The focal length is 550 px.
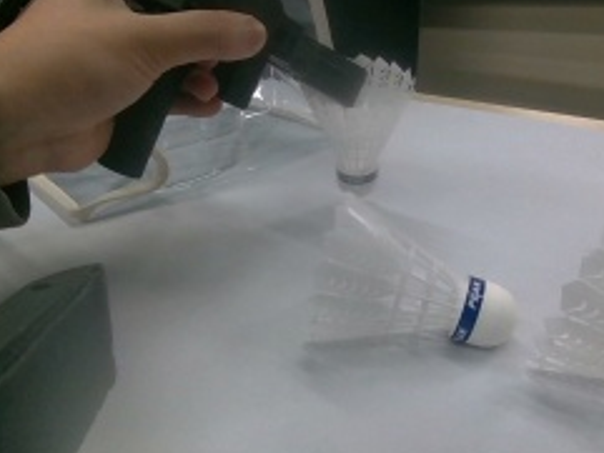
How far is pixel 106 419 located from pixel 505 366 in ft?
0.489

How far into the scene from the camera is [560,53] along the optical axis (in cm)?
145.1

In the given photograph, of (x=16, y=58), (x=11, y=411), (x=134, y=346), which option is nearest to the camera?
(x=11, y=411)

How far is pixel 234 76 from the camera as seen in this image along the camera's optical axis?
27.2 cm

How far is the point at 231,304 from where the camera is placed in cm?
25.7

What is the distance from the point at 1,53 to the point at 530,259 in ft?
0.823

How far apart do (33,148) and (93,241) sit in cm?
11.2

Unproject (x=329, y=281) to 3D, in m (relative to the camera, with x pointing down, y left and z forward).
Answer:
(0.020, -0.010, 0.199)

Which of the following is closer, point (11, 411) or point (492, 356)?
point (11, 411)

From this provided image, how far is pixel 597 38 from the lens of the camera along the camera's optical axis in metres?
1.374

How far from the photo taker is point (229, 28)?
0.761 ft

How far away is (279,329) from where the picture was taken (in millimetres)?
236

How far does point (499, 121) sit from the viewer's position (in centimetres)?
48.3

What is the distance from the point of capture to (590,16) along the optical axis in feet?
4.478

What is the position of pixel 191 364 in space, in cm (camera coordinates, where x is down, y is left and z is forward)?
(5.6, 4.5, 22.1)

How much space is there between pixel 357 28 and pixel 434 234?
1.083 meters

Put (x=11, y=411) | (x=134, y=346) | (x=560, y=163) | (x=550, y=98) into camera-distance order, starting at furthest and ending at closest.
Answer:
(x=550, y=98) > (x=560, y=163) > (x=134, y=346) > (x=11, y=411)

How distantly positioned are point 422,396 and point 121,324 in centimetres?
14.1

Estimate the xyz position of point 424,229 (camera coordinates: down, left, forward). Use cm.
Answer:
(0.2, -7.0, 31.0)

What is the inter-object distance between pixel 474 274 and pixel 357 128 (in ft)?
0.379

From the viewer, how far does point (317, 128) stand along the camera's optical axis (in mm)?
501

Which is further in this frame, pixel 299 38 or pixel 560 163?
pixel 560 163

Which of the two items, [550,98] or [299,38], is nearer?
[299,38]
